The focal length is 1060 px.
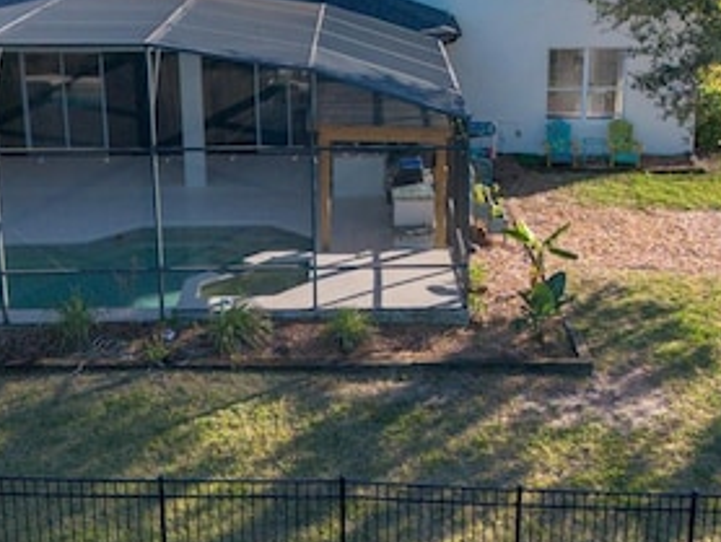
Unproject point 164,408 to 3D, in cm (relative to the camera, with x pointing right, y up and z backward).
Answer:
(-202, -139, -1128)

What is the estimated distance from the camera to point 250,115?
18.9 meters

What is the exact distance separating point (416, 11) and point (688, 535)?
39.7 ft

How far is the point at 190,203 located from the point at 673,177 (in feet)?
28.9

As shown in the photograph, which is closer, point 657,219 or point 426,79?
point 426,79

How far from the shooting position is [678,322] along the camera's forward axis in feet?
44.2

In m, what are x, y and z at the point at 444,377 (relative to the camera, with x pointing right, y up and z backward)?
(0.94, -1.16, -12.03)

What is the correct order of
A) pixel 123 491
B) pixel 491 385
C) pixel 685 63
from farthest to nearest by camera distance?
pixel 685 63
pixel 491 385
pixel 123 491

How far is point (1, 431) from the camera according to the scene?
10785 millimetres

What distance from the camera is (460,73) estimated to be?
19806 millimetres

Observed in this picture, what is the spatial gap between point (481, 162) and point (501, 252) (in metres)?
2.57

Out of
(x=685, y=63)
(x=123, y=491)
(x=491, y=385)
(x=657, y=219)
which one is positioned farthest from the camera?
(x=657, y=219)

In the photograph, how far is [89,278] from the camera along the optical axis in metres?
14.3

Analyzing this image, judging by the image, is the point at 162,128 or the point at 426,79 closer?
the point at 426,79

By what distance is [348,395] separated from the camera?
457 inches

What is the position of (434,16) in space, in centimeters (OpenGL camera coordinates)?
(131, 452, -1846)

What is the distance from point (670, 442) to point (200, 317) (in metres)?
5.69

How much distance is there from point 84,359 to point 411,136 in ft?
15.8

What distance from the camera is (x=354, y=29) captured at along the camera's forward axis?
52.7 feet

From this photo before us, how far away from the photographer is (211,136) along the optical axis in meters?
18.9

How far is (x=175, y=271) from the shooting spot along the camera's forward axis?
13329 millimetres

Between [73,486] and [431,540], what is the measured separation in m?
3.18

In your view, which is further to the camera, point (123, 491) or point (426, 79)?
point (426, 79)
